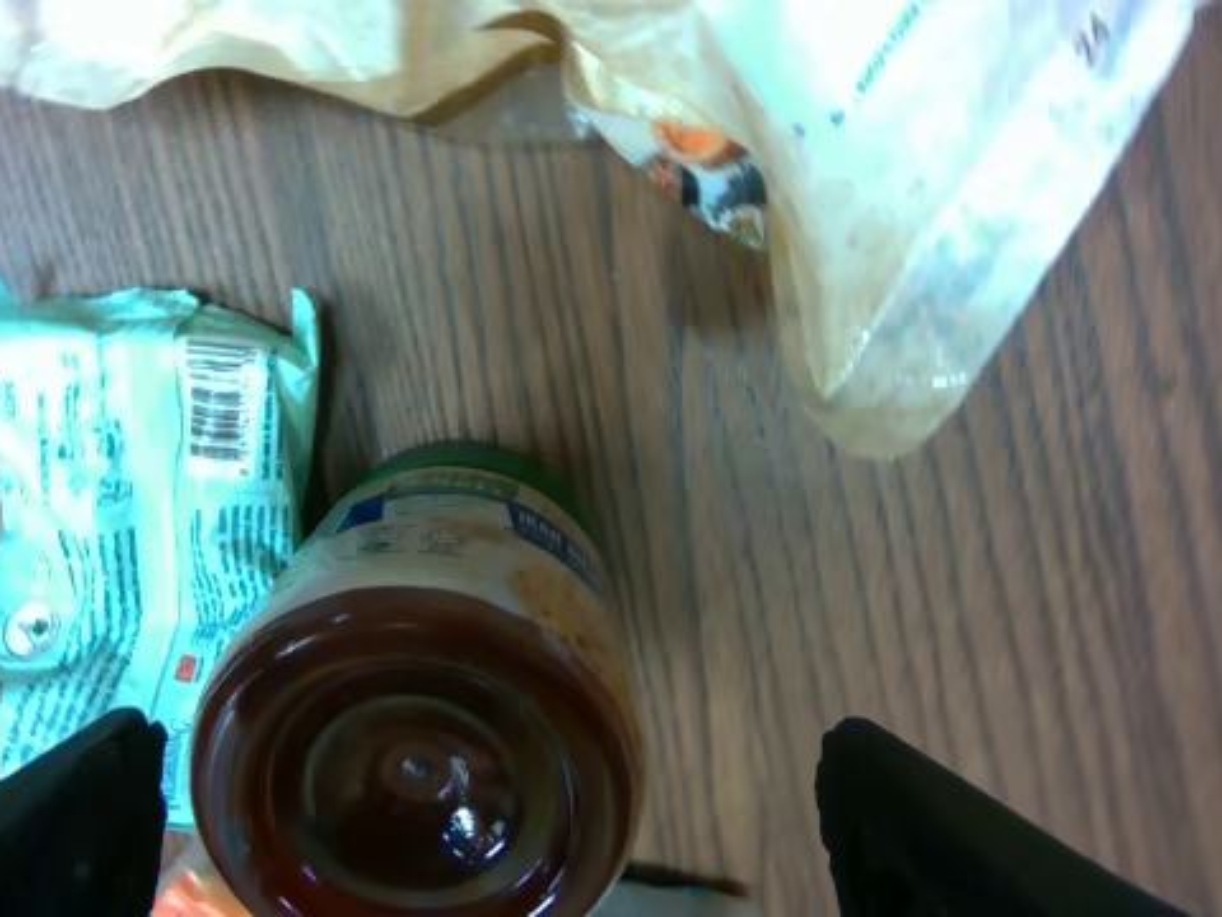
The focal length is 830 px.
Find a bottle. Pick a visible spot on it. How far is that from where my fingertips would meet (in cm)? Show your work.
Where the fingertips would meet: pixel (510, 758), depth: about 9.5 cm
Bottle: pixel (421, 750), depth: about 11.6 cm
Ahead = object depth - fingertip depth = 11.6 - 9.5 = 2.1 cm
Right of the fingertips: about -1.3 cm
Down from the fingertips: about 0.7 cm
Straight-line distance = sqrt(ahead^2 + right^2 + down^2) = sqrt(2.1^2 + (-1.3)^2 + 0.7^2) = 2.6 cm
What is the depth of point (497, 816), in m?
0.12
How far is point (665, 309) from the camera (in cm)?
18.0
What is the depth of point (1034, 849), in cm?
6.4
